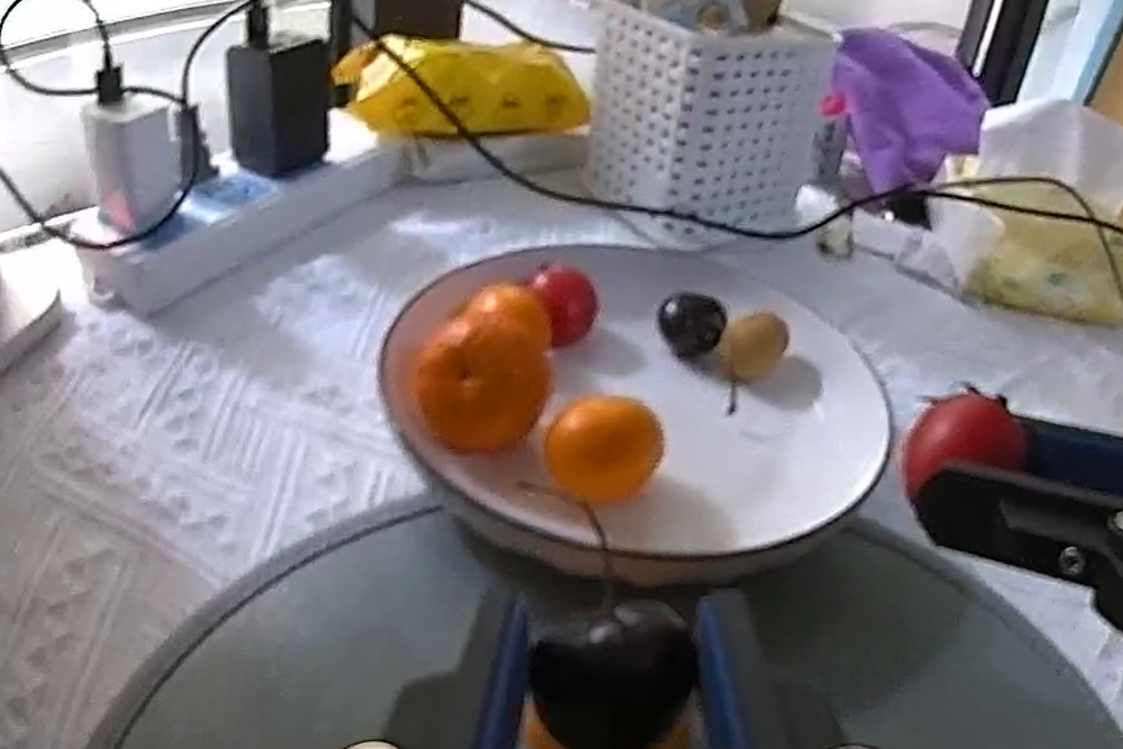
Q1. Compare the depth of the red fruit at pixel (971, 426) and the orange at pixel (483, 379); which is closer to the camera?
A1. red fruit

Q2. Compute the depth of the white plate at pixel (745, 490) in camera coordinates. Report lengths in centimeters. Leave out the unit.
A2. 26.8

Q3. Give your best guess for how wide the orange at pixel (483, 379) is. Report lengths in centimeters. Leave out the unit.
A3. 4.4

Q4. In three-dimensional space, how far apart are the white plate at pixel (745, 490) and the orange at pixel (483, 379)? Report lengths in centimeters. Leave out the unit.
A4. 9.5

